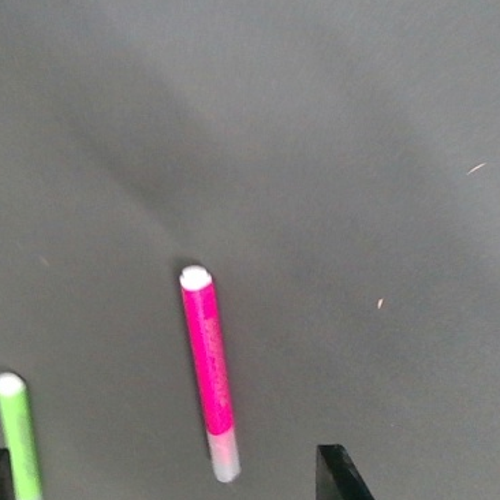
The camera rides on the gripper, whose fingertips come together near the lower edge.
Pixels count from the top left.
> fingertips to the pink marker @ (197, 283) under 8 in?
Yes.
